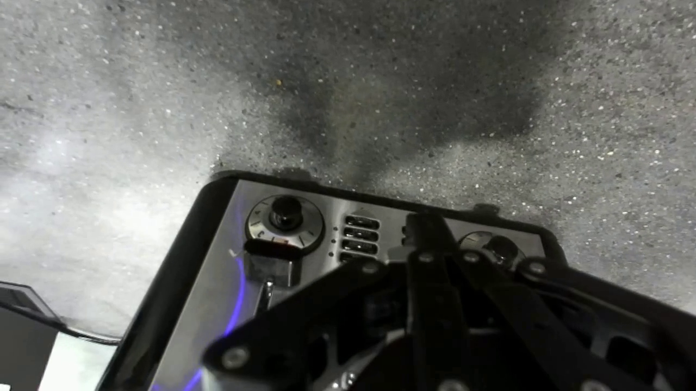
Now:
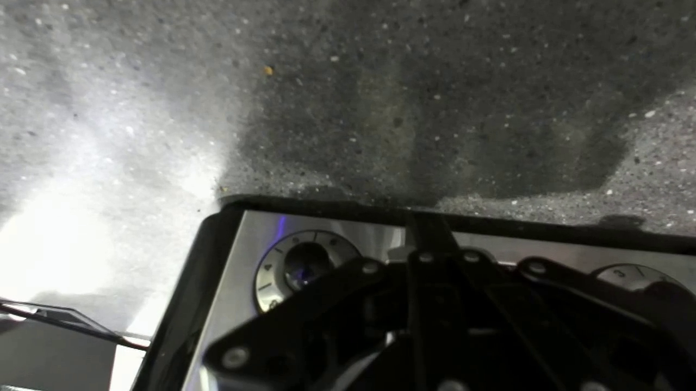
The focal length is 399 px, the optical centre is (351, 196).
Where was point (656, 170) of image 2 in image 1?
[500, 172]
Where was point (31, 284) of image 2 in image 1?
out of view
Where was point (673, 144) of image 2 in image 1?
[506, 155]
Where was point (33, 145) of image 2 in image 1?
[83, 115]
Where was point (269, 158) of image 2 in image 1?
[264, 143]
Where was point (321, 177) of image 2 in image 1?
[297, 161]
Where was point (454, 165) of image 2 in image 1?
[385, 158]
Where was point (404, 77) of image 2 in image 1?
[359, 96]
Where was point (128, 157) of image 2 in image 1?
[157, 132]
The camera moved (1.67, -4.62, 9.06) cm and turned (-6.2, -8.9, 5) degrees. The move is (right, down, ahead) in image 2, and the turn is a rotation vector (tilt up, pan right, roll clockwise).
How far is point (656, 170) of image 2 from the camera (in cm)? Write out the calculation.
Match in image 1: (500, 172)
Lens distortion: small
Without the rotation = (500, 172) rotated by (6.2, 8.9, -5) degrees = (574, 108)
Disparity in x = 574 − 656 = -82 px
Pixels from centre = 574 − 351 = 223 px
Depth = (focal length × move right − pixels from centre × move ahead) ÷ disparity = (399 × 1.67 − 223 × 9.06) ÷ (-82) = (666.33 − 2020.38) ÷ (-82) = -1354.05 ÷ (-82) = 16.5 cm
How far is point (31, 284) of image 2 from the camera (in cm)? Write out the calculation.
Match in image 1: out of view, so can't triangulate
Depth by eye ≈ 40.5 cm
